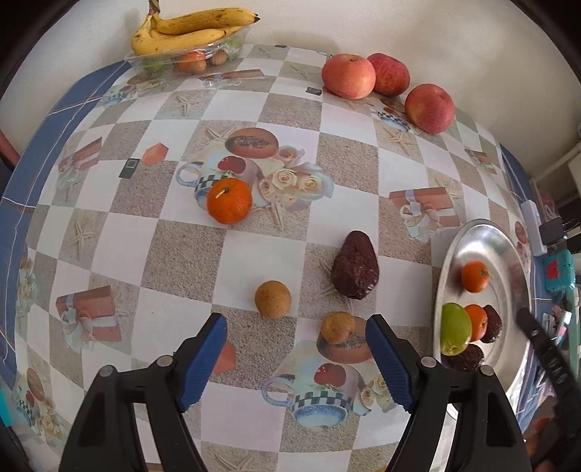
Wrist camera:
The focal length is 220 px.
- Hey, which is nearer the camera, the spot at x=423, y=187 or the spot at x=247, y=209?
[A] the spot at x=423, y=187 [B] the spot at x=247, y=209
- [B]
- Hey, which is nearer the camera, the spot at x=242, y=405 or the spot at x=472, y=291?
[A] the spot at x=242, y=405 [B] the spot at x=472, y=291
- [A]
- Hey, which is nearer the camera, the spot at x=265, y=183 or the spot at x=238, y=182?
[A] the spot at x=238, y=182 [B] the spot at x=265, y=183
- [A]
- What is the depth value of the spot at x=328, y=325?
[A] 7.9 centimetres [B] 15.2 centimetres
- [B]
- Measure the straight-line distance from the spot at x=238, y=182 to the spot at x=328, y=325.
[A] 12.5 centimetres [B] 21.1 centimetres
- [A]
